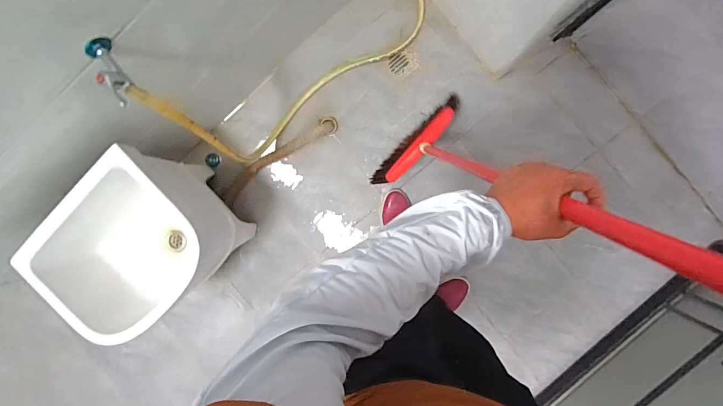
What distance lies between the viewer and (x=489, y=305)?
4.006ft

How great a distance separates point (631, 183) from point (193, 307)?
1549 millimetres

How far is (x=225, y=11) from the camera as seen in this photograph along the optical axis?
1072 millimetres

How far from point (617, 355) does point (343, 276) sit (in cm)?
121.5

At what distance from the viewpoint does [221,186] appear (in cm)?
124.7

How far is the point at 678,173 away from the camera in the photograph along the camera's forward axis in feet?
3.707

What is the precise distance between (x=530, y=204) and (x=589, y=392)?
1.119 metres

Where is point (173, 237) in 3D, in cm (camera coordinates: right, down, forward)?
(-55.6, 10.1, 112.4)

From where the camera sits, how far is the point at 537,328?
4.003 feet

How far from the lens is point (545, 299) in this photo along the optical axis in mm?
1219

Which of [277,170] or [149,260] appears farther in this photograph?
[277,170]

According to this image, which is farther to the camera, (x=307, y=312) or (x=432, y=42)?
(x=432, y=42)

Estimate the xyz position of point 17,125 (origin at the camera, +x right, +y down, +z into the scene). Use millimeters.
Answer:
(-817, -186, 910)

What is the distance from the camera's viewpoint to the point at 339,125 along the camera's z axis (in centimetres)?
124.5

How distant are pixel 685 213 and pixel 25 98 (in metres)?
1.822

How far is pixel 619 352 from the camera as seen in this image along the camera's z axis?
113.8 cm

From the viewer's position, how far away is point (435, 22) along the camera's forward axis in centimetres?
116.4

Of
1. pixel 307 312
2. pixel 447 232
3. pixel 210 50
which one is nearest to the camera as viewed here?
pixel 307 312

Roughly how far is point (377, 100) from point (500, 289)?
0.738 metres

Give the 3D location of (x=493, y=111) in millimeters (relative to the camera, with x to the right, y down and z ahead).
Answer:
(439, -304, 1237)

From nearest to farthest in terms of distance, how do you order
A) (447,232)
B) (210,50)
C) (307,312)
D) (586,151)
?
(307,312)
(447,232)
(210,50)
(586,151)

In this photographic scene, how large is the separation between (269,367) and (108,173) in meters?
0.849

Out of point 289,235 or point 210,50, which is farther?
point 289,235
